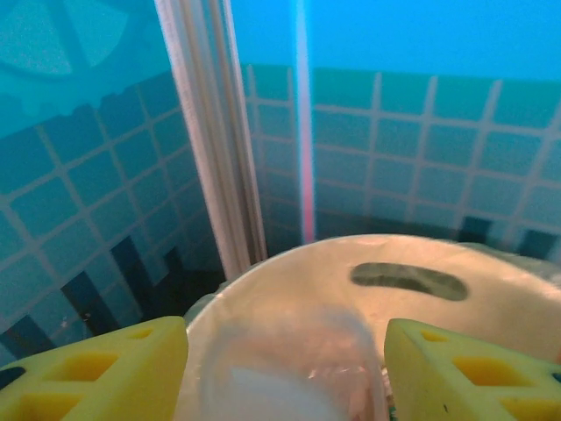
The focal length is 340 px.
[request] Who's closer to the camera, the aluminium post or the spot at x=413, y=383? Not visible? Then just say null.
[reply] The spot at x=413, y=383
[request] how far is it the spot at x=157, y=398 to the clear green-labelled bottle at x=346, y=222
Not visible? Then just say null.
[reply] null
